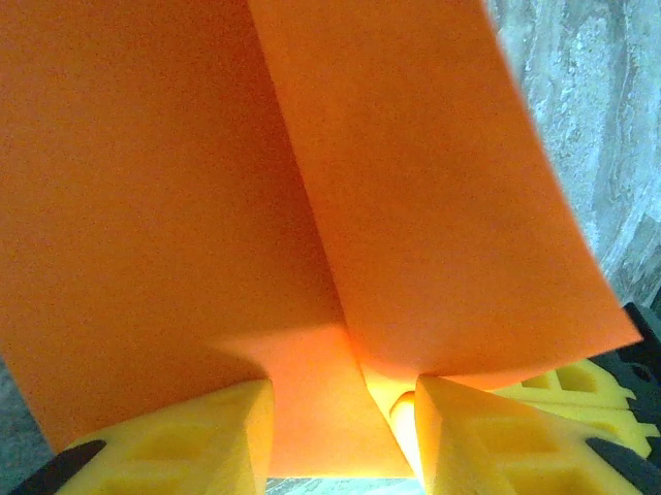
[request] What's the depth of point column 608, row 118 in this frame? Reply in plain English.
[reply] Point column 608, row 118 is at a depth of 168 millimeters.
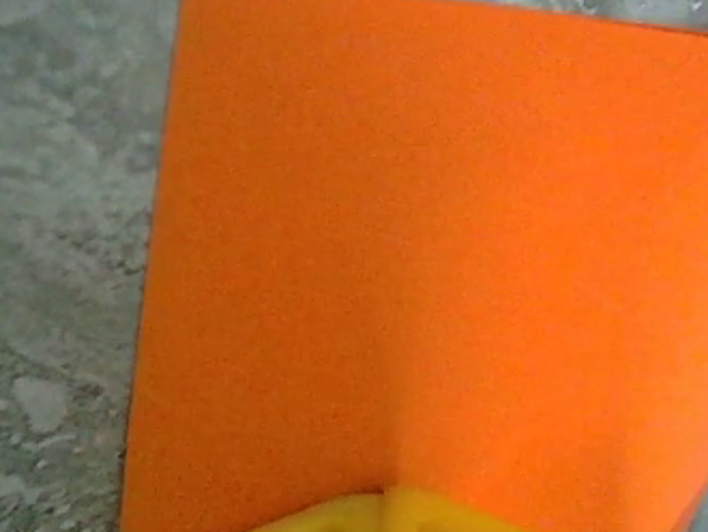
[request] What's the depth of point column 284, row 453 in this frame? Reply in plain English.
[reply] Point column 284, row 453 is at a depth of 79 millimeters.
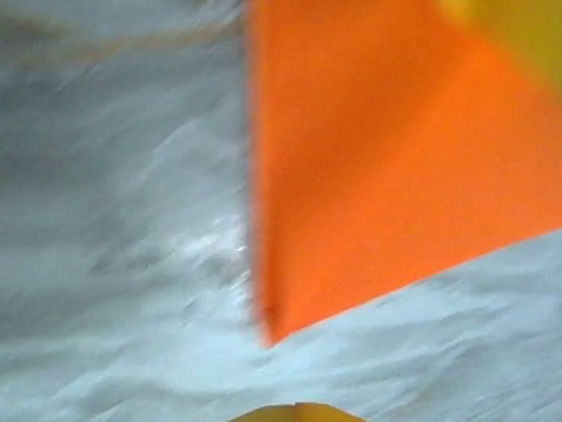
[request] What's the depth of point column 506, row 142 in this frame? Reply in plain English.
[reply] Point column 506, row 142 is at a depth of 133 millimeters.
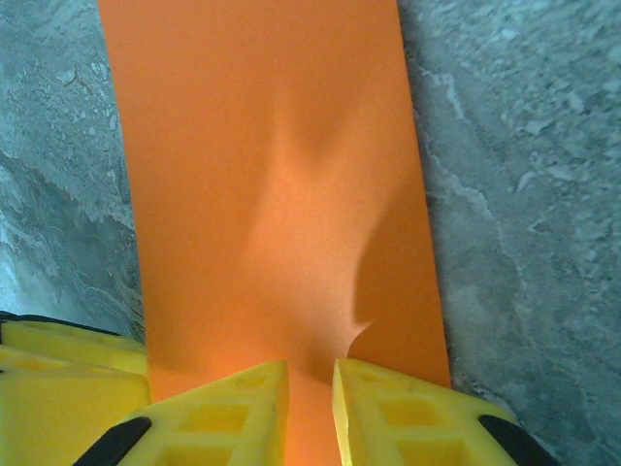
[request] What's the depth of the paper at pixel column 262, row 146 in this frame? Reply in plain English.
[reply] The paper at pixel column 262, row 146 is at a depth of 91 millimeters.
